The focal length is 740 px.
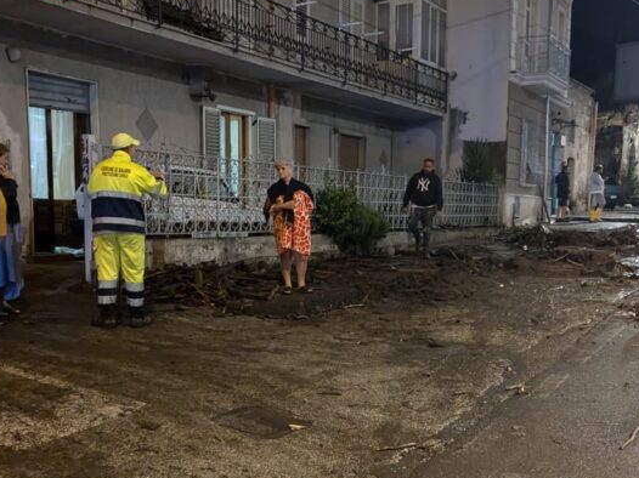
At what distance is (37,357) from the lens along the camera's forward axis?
6158 mm

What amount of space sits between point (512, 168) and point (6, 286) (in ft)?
61.0

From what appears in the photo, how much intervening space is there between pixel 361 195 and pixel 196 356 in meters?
8.86

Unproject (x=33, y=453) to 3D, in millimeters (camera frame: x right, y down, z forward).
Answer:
(-1640, 1235, 4210)

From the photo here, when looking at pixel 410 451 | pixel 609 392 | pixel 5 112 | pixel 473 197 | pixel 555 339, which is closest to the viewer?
pixel 410 451

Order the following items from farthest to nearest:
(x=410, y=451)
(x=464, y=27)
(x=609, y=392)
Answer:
(x=464, y=27)
(x=609, y=392)
(x=410, y=451)

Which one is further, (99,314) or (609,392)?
(99,314)

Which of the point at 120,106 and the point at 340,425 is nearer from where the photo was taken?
the point at 340,425

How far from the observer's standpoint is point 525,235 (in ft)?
56.2

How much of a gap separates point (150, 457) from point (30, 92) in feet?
33.0

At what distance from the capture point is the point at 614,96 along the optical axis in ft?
167

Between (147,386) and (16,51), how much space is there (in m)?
8.65

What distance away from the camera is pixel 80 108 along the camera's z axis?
44.8ft

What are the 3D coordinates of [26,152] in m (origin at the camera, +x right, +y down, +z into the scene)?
(-4.81, -1.40, 12.49)

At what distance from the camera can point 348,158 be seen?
868 inches

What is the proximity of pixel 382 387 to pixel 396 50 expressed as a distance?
18397 millimetres

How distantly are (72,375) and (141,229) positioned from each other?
2.05m

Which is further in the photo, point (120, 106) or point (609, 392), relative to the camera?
point (120, 106)

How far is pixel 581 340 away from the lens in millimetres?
7482

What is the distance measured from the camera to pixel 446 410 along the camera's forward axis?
527cm

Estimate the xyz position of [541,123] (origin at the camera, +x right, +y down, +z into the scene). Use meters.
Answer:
(7.85, -4.06, 26.14)

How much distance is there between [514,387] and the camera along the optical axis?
5.83 metres

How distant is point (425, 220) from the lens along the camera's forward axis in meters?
15.2
